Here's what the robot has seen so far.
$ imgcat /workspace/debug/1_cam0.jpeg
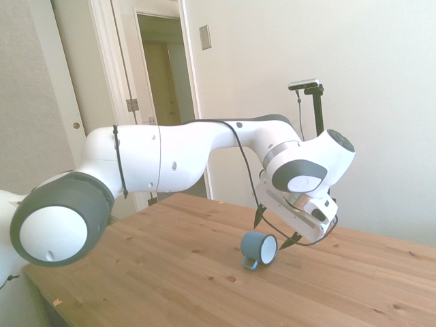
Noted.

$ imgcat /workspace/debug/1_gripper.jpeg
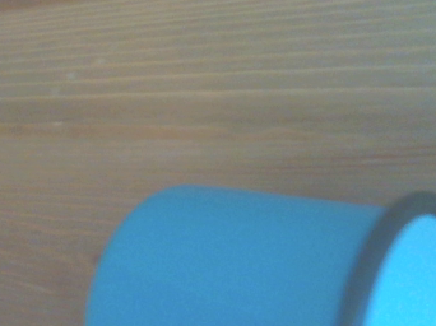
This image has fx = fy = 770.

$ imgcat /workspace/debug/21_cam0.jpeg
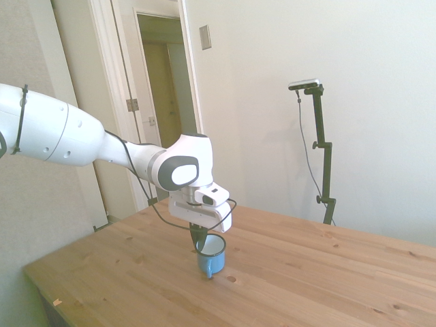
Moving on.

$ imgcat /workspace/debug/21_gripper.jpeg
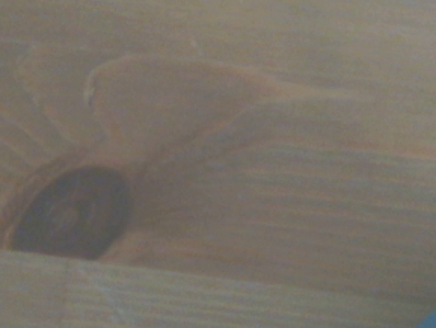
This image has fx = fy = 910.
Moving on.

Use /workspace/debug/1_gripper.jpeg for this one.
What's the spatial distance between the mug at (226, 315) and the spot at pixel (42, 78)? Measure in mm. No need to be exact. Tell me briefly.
182 millimeters or so.
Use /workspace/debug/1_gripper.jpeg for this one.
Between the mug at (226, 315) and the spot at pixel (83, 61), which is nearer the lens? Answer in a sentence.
That's the mug at (226, 315).
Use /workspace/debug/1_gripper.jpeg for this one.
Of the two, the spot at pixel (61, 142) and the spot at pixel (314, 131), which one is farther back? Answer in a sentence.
The spot at pixel (61, 142) is further away.
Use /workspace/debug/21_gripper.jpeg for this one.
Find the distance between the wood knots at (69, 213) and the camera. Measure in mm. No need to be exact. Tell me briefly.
Depth: 202 millimeters.
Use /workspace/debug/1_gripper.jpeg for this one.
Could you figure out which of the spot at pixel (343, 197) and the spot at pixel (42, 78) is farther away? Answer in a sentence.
The spot at pixel (42, 78) is the more distant one.
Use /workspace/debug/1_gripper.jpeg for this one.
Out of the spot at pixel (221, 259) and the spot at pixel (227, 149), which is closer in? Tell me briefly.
the spot at pixel (221, 259)
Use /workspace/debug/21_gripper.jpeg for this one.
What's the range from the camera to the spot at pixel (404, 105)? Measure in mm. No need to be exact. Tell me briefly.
Around 194 millimeters.
